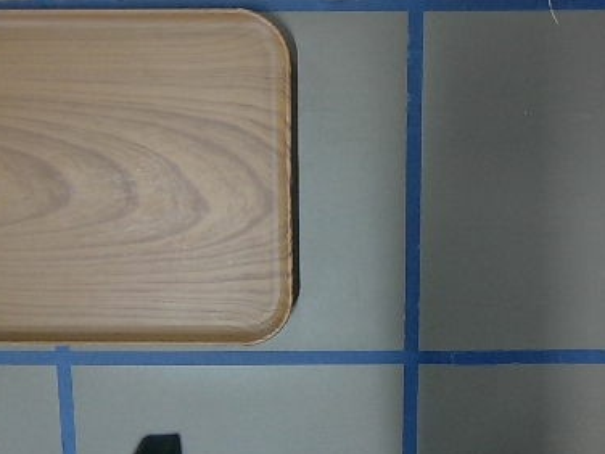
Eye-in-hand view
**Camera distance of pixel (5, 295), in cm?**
about 53.1 centimetres

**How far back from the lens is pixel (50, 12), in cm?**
about 48.6 centimetres

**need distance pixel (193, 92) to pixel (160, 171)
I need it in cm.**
about 5.8 centimetres

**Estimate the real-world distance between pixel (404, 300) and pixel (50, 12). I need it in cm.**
about 30.2 centimetres

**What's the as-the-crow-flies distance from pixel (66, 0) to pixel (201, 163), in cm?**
about 13.6 centimetres

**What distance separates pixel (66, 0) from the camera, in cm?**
about 48.5 centimetres

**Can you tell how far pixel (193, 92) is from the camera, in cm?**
about 49.0 centimetres

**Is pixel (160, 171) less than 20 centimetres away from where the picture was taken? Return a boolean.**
false

